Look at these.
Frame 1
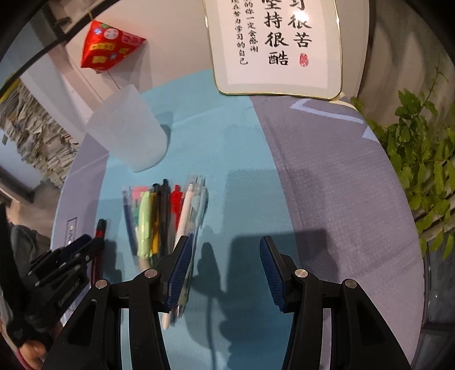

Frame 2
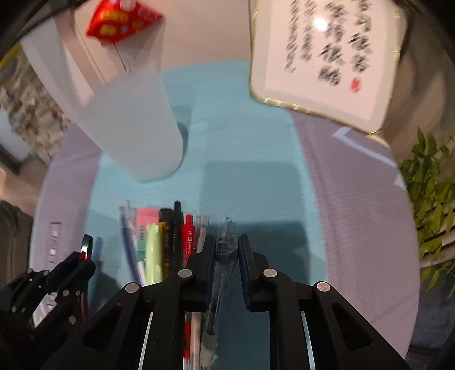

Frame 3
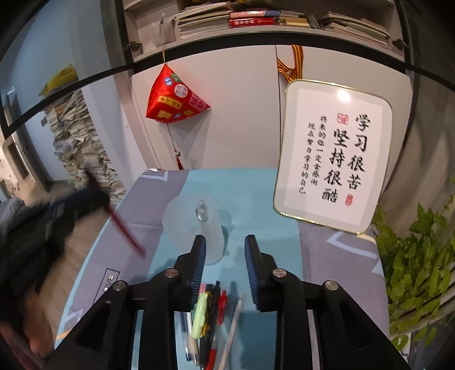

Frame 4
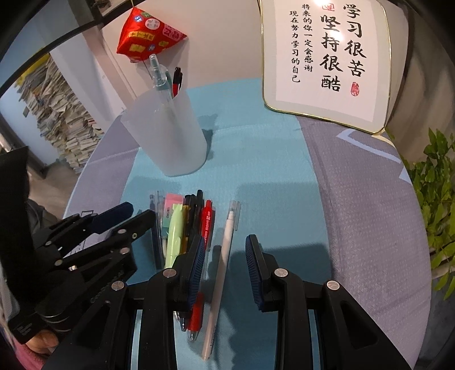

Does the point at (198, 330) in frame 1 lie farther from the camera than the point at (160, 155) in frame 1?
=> no
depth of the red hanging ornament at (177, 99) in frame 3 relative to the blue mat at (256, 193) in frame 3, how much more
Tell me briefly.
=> About 6.8 centimeters further away.
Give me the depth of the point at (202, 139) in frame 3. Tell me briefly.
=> It's roughly 62.6 centimeters from the lens.
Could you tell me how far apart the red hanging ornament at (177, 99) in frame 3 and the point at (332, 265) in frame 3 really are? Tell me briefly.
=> I'd say 53.0 centimeters.
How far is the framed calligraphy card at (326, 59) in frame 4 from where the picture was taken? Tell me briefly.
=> Around 15.2 centimeters.
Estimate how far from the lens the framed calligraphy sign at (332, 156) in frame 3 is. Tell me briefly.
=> 23.8 centimeters, roughly.
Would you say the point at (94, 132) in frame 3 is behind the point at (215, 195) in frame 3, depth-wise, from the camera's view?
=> yes
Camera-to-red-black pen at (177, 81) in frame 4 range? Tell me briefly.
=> 14.4 centimeters.
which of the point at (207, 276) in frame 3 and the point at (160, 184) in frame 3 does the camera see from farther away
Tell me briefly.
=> The point at (160, 184) in frame 3 is more distant.
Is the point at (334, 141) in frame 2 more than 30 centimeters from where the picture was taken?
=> no
